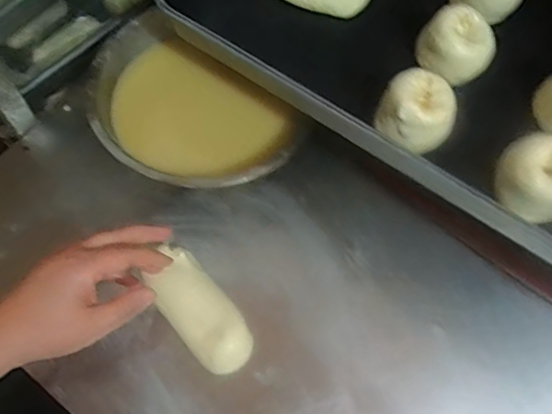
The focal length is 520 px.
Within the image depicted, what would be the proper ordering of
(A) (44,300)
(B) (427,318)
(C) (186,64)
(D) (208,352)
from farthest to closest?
(C) (186,64) → (B) (427,318) → (D) (208,352) → (A) (44,300)

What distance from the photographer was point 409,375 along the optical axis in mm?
473

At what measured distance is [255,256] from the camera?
0.519m

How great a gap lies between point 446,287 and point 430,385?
9.6 cm

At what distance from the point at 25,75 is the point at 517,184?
0.521 meters

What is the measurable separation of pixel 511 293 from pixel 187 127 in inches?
15.25

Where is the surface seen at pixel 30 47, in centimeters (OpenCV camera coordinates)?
(-29.8, -19.4, 62.8)

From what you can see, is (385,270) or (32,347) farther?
(385,270)

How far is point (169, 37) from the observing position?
536 millimetres

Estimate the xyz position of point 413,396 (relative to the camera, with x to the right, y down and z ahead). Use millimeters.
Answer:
(123, 169, 466)

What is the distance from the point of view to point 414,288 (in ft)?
1.687

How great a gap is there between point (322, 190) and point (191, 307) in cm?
18.2

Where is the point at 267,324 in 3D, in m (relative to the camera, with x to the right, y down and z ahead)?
(-0.008, 0.111, 0.491)

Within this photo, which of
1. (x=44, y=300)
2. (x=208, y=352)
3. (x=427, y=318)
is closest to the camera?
(x=44, y=300)

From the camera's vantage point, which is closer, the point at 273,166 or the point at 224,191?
the point at 273,166

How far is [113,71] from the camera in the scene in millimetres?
536

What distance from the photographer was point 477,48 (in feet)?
1.484

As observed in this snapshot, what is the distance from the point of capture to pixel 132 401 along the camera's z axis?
45.7cm

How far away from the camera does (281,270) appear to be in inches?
20.27

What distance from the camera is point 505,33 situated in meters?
0.856

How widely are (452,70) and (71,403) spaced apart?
0.442 meters

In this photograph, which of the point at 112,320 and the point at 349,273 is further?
the point at 349,273

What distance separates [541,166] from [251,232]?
0.268 meters
